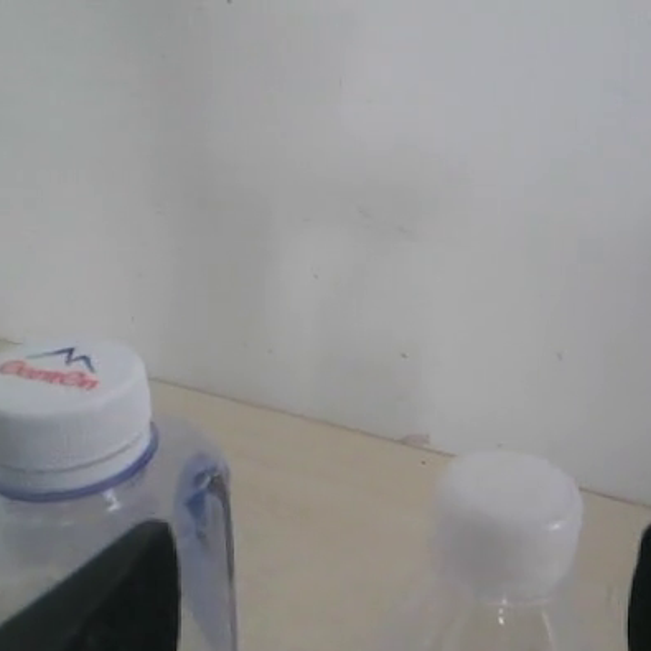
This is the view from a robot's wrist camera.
In the gripper's forward direction, the gap from the tips to the tall bottle near (61, 422) measures 3.5 centimeters.
The side-to-side move that centers the gripper on the tall bottle near (61, 422) is 6.4 centimeters left.
